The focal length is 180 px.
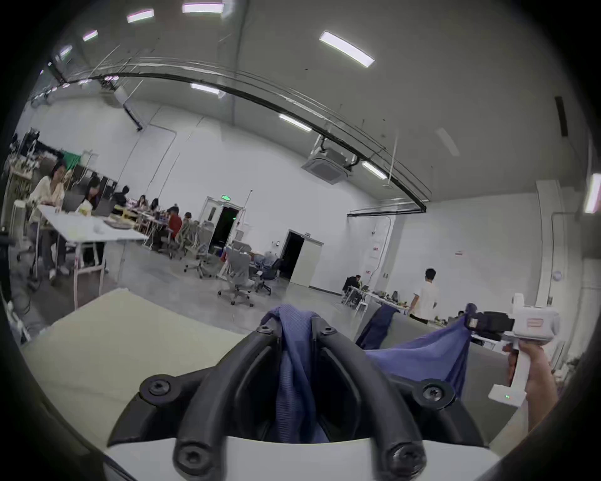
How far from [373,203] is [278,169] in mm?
5089

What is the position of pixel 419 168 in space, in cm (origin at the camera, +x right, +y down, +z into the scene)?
(414.8, -254.7, 501.0)

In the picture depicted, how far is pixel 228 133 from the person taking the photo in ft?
20.649

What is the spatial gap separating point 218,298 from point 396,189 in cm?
767.7

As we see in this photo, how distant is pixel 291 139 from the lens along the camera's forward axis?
644.4 cm

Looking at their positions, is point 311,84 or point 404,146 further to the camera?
point 404,146

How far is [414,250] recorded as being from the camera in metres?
6.950

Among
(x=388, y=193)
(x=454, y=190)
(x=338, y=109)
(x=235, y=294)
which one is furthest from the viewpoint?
(x=388, y=193)

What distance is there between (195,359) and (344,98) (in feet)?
18.026

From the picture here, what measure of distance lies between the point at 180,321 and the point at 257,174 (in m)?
6.821

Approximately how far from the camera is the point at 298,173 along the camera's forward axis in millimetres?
7434

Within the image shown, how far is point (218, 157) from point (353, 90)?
18.184 ft

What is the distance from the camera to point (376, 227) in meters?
8.767

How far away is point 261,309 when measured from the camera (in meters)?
3.169

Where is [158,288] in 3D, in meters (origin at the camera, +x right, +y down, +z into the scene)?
(-2.101, 0.696, 2.026)

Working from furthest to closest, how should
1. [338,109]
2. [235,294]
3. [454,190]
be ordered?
[454,190] > [338,109] > [235,294]

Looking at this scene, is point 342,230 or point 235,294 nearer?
point 235,294

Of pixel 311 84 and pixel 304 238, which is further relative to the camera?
pixel 304 238

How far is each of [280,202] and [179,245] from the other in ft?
14.404

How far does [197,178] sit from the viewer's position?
602.6 centimetres

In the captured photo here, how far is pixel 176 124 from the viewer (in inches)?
213.79

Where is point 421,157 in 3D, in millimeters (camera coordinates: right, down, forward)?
(3888, -2700, 4452)

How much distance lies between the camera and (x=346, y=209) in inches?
325.24
